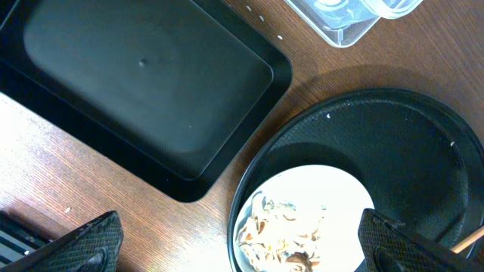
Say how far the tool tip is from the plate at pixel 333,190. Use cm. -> ~25.2 centimeters
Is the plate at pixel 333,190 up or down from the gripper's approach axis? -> Down
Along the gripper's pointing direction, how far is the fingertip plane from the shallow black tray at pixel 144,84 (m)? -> ~0.196 meters
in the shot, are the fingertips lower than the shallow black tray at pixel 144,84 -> Yes
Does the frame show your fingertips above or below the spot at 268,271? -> Above
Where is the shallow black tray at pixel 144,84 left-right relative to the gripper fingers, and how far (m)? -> Left: 0.108 meters
